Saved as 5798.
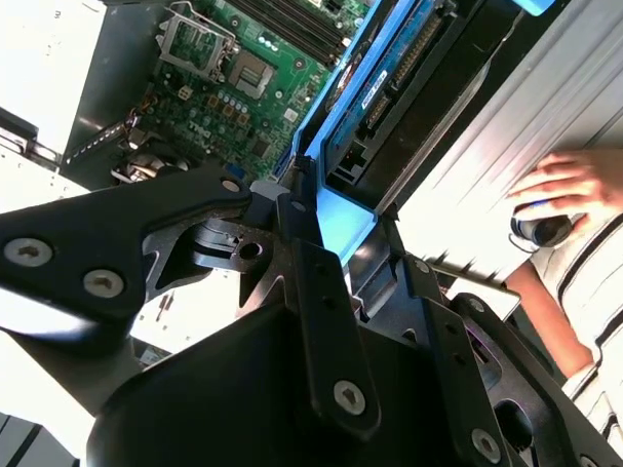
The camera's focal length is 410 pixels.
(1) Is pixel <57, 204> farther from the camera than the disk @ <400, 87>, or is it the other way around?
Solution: The farther one is the disk @ <400, 87>.
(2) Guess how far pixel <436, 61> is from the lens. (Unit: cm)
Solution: 13.4 centimeters, roughly.
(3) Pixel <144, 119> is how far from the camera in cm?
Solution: It's 45.7 centimeters away.
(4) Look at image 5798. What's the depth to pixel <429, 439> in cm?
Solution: Roughly 7.2 centimeters.
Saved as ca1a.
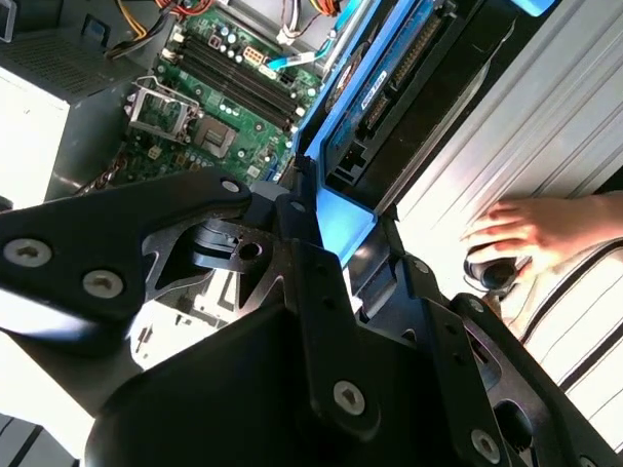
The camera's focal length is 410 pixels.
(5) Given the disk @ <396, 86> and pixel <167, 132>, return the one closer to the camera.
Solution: It looks like the disk @ <396, 86> is nearer.
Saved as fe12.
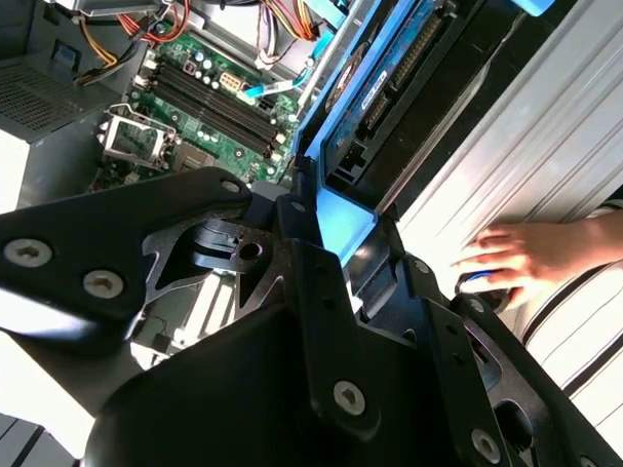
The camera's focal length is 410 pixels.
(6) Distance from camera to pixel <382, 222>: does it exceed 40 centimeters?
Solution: No
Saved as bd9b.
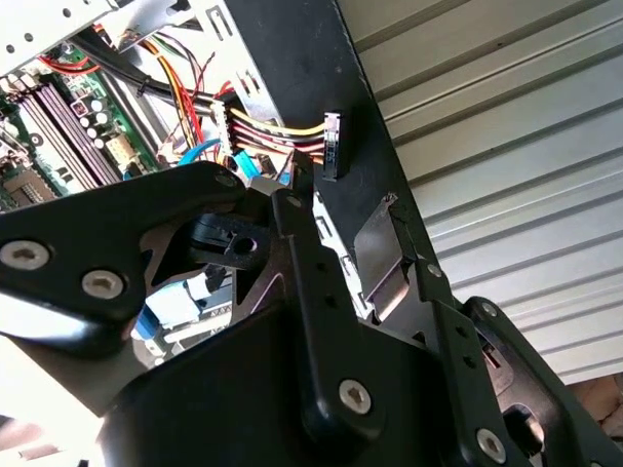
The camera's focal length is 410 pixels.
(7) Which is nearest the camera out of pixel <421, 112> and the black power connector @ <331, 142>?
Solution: the black power connector @ <331, 142>
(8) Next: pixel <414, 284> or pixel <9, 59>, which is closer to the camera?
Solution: Pixel <414, 284>.
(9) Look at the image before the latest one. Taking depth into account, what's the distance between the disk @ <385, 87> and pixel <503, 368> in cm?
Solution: About 9.5 centimeters.
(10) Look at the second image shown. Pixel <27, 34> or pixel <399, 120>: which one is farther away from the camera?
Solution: Farther: pixel <27, 34>
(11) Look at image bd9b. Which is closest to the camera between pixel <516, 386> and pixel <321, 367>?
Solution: Pixel <321, 367>.
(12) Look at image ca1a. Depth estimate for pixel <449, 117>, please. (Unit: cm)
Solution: It's about 13.9 centimeters away.
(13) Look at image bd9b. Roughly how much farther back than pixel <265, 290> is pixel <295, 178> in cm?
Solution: I'd say 3.7 centimeters.
